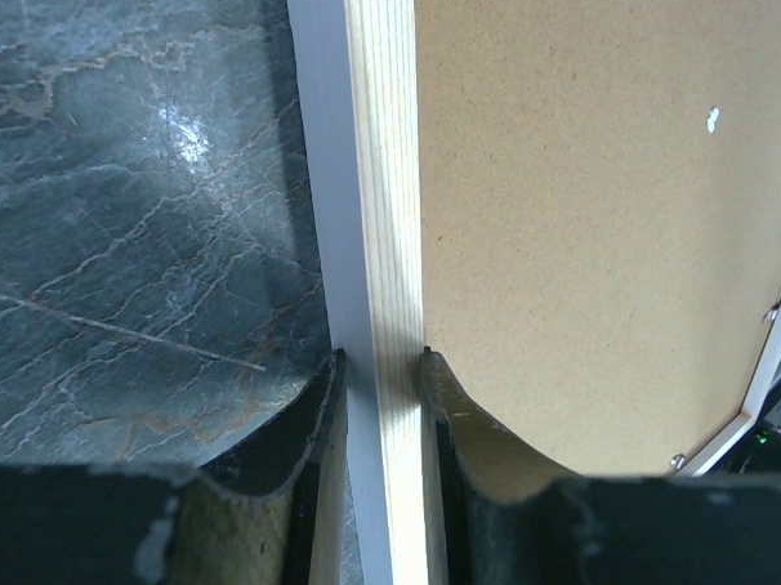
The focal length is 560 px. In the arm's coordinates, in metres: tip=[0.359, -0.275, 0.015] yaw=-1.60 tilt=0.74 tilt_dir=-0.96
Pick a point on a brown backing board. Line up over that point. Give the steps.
Brown backing board: pixel (616, 222)
Spot straight below the gripper: (369, 349)
Gap right in the image ≈ 0.109 m
Gap up in the image ≈ 0.014 m
Image right, in the arm's axes = (cos(yaw), sin(yaw)) = (cos(-1.60), sin(-1.60)) = (-0.029, -1.000)
Image up, in the arm's axes = (-sin(yaw), cos(yaw)) = (1.000, -0.029)
Move = gap right × image right + gap up × image up = 0.109 × (-0.029, -1.000) + 0.014 × (1.000, -0.029) = (0.011, -0.109) m
Goal = tip + move = (0.359, -0.275) + (0.011, -0.109) = (0.370, -0.384) m
Distance to move = √(0.011² + (-0.109)²) = 0.110 m
Lined up before moving (within 0.02 m)? 0.110 ≥ 0.02, so no
